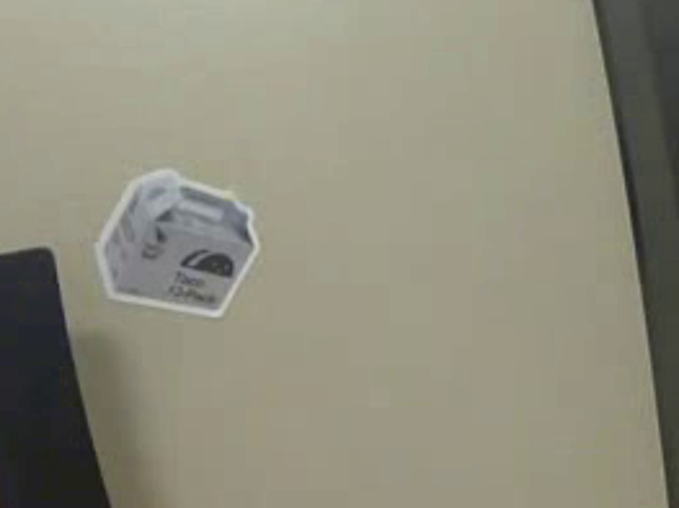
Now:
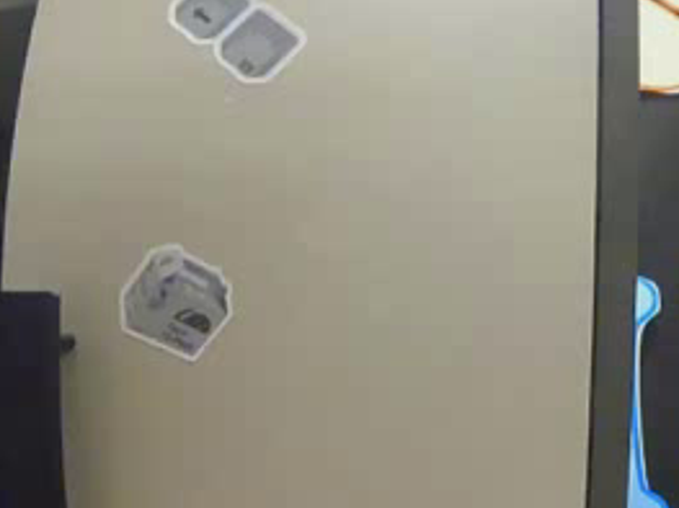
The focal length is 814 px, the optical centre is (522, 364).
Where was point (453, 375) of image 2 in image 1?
[495, 269]
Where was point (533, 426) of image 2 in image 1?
[585, 309]
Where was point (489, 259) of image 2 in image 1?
[508, 149]
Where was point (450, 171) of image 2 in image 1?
[451, 69]
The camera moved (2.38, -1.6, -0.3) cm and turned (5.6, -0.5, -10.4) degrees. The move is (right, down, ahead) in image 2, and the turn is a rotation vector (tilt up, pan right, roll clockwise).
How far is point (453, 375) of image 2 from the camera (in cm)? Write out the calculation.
In image 1: (495, 269)
Lens distortion: too large to triangulate
Depth by eye ≈ 30.9 cm
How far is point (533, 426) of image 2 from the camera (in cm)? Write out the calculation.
In image 1: (585, 309)
Lens distortion: too large to triangulate
Depth by eye ≈ 31.5 cm
